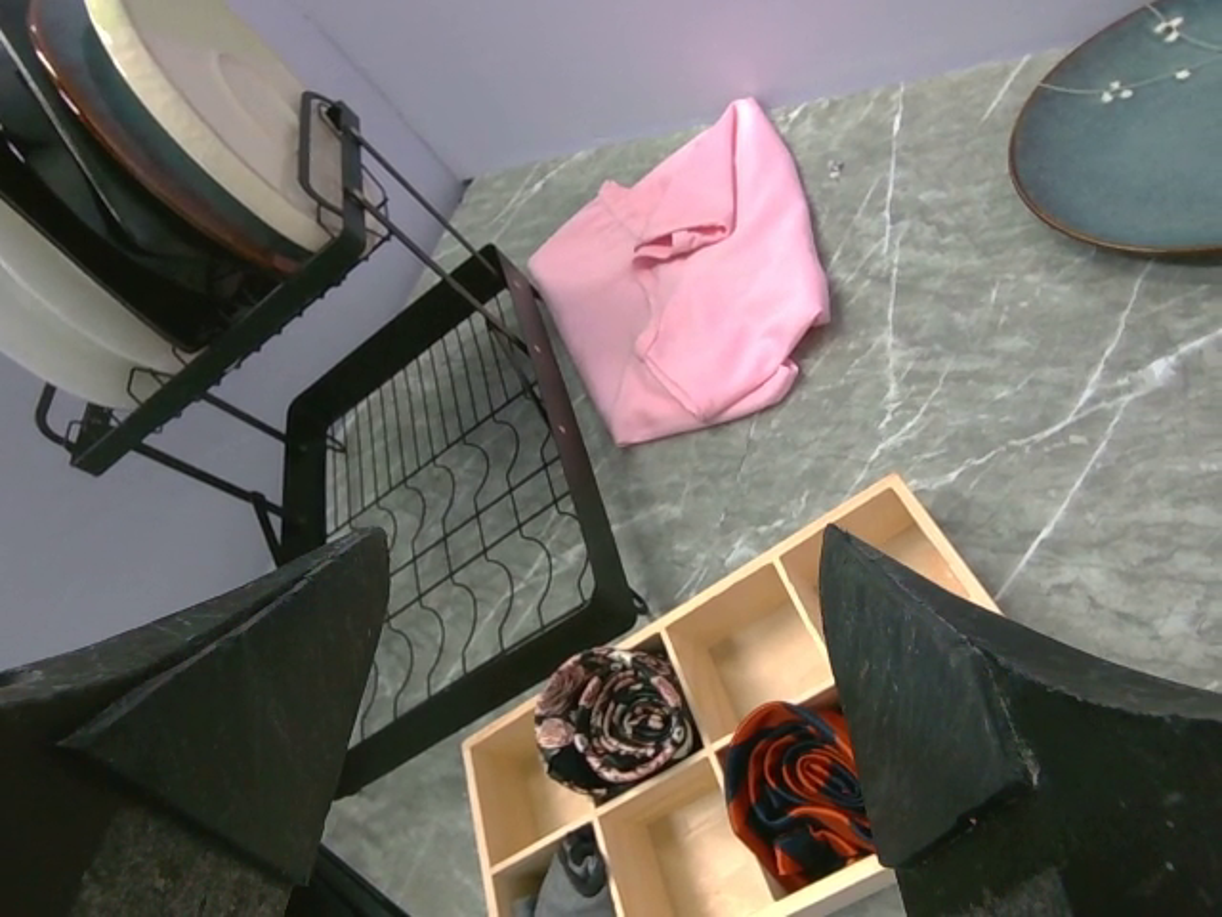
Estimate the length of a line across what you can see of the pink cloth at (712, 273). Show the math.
True size: about 22.4 cm
Edges: (567, 347), (809, 225)
Apparent size = sqrt((809 - 567)^2 + (347 - 225)^2) = 271 px
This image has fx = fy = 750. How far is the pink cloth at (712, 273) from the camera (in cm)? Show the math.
Distance from the camera = focal length * true size / apparent size = 750 * 22.4 / 271 = 62.0 cm
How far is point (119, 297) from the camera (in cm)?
42.0
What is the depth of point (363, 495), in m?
0.706
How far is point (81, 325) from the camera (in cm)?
42.9
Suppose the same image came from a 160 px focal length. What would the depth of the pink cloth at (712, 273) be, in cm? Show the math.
Distance from the camera = focal length * true size / apparent size = 160 * 22.4 / 271 = 13.2 cm
